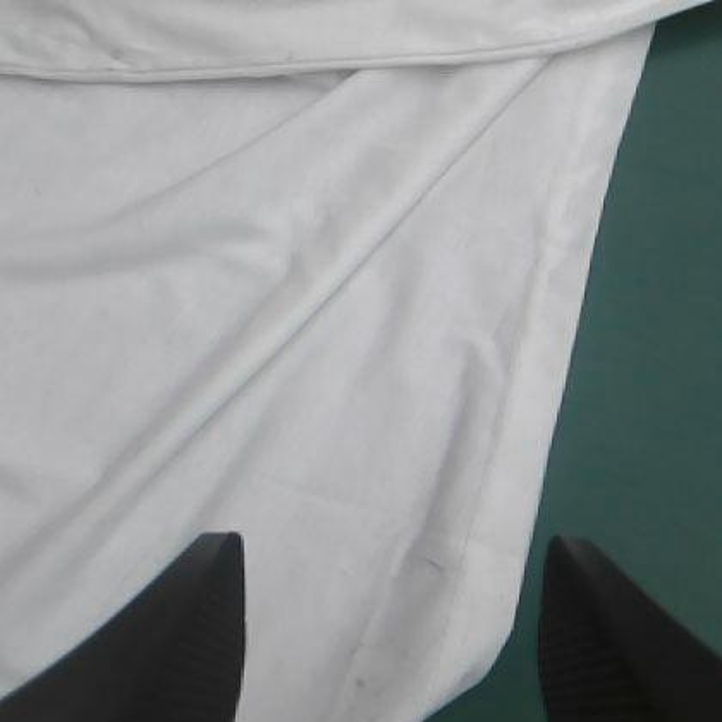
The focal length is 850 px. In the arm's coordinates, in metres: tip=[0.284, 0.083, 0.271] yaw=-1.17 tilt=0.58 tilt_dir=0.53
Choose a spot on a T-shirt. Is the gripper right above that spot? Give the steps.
T-shirt: pixel (191, 267)
Spot straight below the gripper: (426, 573)
Gap right in the picture ≈ -0.095 m
Gap up in the picture ≈ 0.119 m
Picture right, in the arm's axes = (cos(yaw), sin(yaw)) = (cos(-1.17), sin(-1.17)) = (0.390, -0.921)
Picture up, in the arm's axes = (-sin(yaw), cos(yaw)) = (0.921, 0.390)
Move = gap right × picture right + gap up × picture up = -0.095 × (0.390, -0.921) + 0.119 × (0.921, 0.390) = (0.073, 0.134) m
Target = tip + move = (0.284, 0.083) + (0.073, 0.134) = (0.357, 0.217) m
Length of the move = √(0.073² + 0.134²) = 0.153 m
Lined up (within 0.02 m)? 0.153 ≥ 0.02, so no
